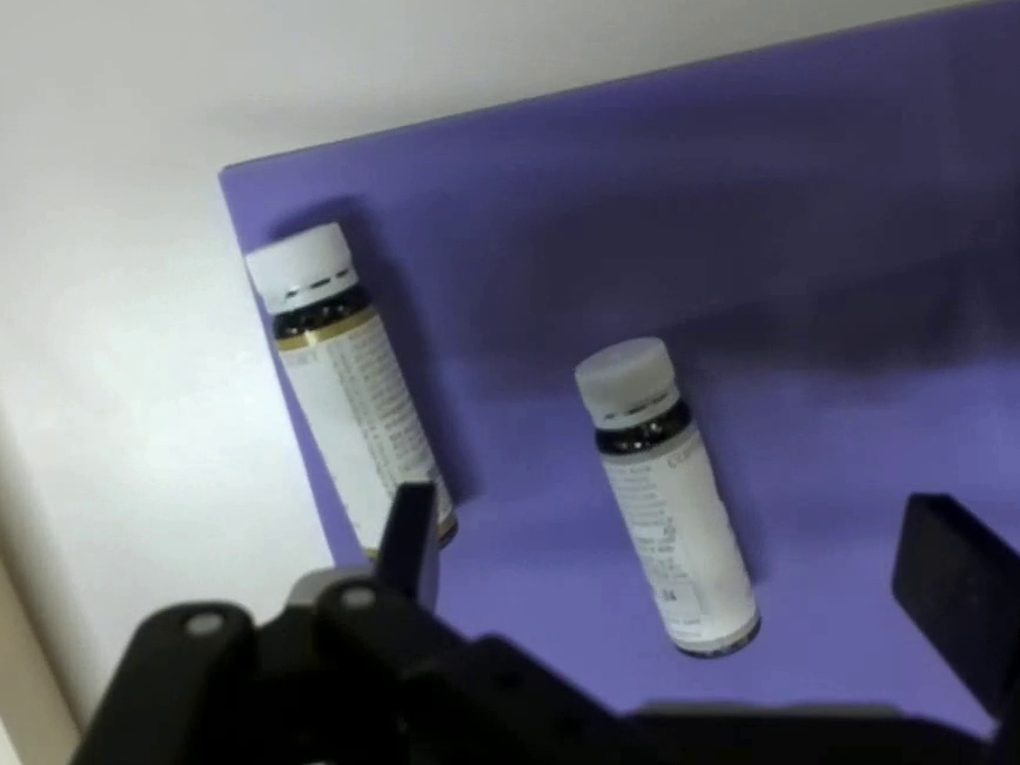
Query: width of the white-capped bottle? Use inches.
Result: Approximately 0.9 inches.
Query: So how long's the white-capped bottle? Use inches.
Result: Approximately 3.1 inches.
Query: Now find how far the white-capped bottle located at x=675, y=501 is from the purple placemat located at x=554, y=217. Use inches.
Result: Approximately 2.8 inches.
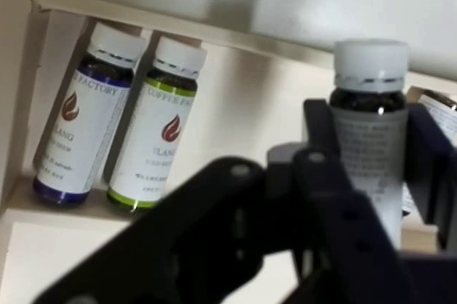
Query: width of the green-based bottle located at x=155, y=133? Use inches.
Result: Approximately 0.9 inches.
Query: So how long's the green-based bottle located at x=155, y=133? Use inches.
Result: Approximately 3.0 inches.
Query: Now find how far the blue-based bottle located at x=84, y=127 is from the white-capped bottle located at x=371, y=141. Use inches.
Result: Approximately 4.9 inches.
